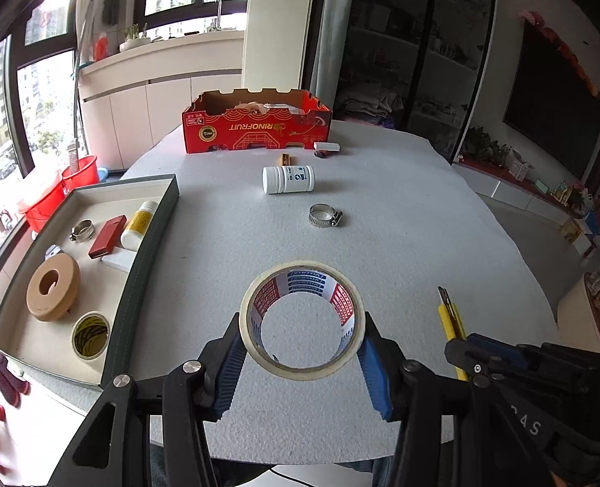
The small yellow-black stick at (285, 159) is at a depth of forty-two centimetres.
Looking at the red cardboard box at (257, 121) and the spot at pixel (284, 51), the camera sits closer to the red cardboard box at (257, 121).
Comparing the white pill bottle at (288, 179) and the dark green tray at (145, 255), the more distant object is the white pill bottle.
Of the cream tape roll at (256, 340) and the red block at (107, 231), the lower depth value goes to the cream tape roll.
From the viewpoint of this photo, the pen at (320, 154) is forty-six centimetres away.
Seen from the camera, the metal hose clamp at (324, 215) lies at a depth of thirty-three centimetres.
